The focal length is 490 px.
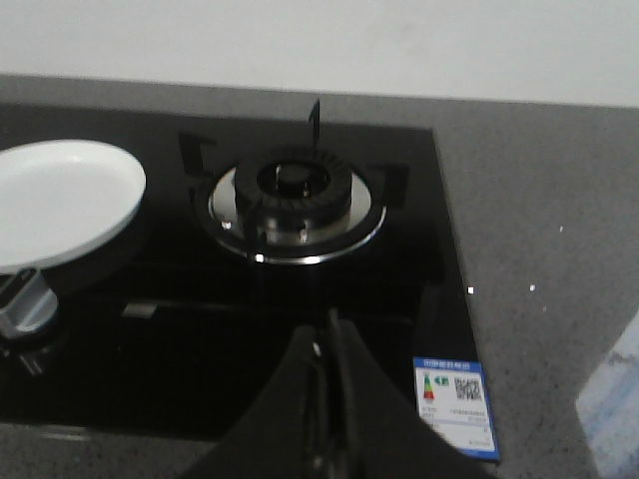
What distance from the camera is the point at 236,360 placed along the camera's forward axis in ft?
1.105

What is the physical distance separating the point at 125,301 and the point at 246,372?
11.5cm

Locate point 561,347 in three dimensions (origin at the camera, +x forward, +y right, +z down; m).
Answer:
(0.359, 0.178, 0.087)

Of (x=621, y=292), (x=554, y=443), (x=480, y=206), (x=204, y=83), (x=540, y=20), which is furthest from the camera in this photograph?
(x=204, y=83)

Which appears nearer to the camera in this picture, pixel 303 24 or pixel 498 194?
pixel 498 194

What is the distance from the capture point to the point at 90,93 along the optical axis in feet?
2.124

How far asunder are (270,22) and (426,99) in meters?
0.229

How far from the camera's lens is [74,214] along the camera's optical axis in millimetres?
448

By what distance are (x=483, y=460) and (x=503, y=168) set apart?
33.6cm

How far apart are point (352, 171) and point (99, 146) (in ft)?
0.852

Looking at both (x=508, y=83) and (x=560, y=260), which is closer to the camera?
(x=560, y=260)

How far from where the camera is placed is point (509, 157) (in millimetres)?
554

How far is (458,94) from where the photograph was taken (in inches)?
27.25

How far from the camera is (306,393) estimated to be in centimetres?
8.2

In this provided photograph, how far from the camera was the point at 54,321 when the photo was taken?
0.355 m

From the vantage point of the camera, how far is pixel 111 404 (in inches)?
12.30

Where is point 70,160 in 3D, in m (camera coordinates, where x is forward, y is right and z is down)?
(0.503, -0.250, -0.069)

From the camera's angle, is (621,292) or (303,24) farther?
(303,24)

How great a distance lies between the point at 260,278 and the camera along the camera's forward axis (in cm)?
39.4

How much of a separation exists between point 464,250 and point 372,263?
0.285 feet

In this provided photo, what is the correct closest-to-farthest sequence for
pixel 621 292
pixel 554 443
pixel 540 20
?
pixel 554 443
pixel 621 292
pixel 540 20

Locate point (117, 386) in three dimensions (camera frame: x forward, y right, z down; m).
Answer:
(0.321, -0.129, 0.103)

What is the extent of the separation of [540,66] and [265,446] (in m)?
0.709
